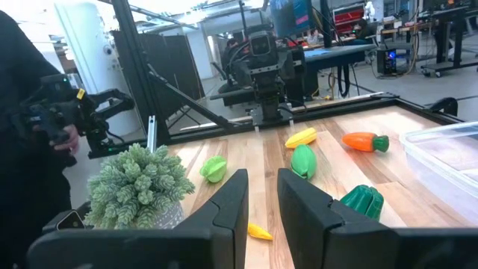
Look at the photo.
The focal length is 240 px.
- Does nudging the yellow toy banana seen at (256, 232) on its right side, as the camera sees it, move it farther or closer, relative to the orange carrot?
= farther
- If the yellow toy banana and the orange carrot swapped places, which way would the yellow toy banana have to move across the image, left or right?
= right
- To bring the green pod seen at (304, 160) and the gripper together by moving only the gripper, which way should it go in the camera view: left or right?
= right
- If you crop this photo a little at a time from the bottom edge, which of the orange carrot or the yellow toy banana gets cut off first?
= the yellow toy banana
